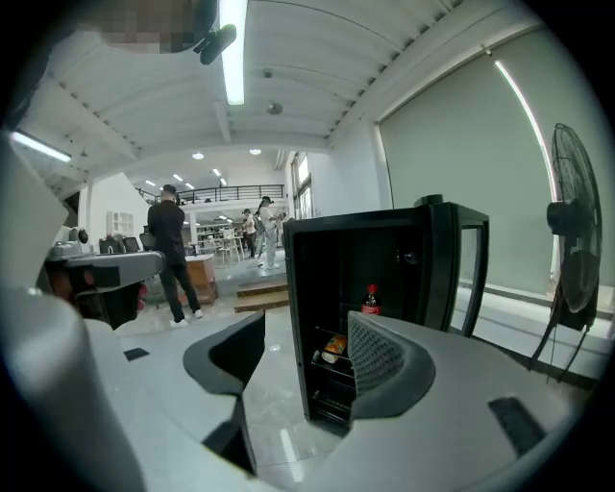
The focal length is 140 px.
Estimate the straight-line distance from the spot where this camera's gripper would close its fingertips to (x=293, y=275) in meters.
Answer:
0.343

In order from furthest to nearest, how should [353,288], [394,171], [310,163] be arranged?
[310,163]
[394,171]
[353,288]

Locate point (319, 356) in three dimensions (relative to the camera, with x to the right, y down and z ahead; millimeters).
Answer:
(51, 486, 526)

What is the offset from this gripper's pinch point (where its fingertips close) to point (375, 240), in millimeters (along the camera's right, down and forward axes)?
(307, -62, 500)

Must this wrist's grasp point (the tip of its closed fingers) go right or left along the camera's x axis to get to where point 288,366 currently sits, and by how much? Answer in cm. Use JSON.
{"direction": "left", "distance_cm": 15.1}

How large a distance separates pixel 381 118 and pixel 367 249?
89.53 inches

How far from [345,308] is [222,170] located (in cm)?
517.6

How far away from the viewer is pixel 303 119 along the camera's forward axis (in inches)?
86.06

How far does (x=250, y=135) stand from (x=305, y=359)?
3.318m

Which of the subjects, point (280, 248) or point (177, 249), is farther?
point (280, 248)

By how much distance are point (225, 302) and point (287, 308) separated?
111.8 centimetres

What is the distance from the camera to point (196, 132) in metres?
1.838

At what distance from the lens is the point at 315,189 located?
3928 millimetres

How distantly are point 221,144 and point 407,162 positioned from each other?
3.069 metres

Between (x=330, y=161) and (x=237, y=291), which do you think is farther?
(x=330, y=161)

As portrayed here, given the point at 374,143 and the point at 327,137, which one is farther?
the point at 327,137

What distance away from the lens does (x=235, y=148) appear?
2330 millimetres

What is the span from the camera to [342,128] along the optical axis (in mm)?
2301

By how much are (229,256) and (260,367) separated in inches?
157.40

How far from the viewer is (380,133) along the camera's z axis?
5.874ft

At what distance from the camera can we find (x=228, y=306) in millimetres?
2061

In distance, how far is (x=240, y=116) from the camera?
1.835 meters

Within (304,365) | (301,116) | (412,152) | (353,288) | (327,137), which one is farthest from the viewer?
(327,137)

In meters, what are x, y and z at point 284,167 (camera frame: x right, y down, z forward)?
(-0.789, -2.623, 4.688)

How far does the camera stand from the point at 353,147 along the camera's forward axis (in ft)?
7.203

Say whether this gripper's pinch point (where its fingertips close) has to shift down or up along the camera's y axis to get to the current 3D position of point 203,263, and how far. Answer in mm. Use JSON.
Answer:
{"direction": "down", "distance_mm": 276}

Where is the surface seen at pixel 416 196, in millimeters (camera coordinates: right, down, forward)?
(1343, -570, 1492)
